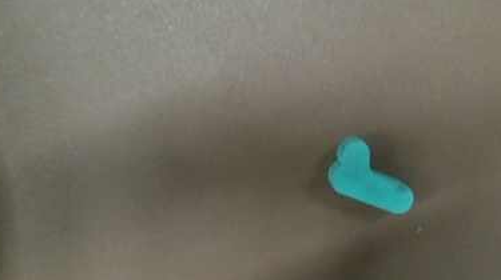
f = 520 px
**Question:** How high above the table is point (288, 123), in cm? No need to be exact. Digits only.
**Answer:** 0

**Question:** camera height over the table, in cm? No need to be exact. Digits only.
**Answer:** 15

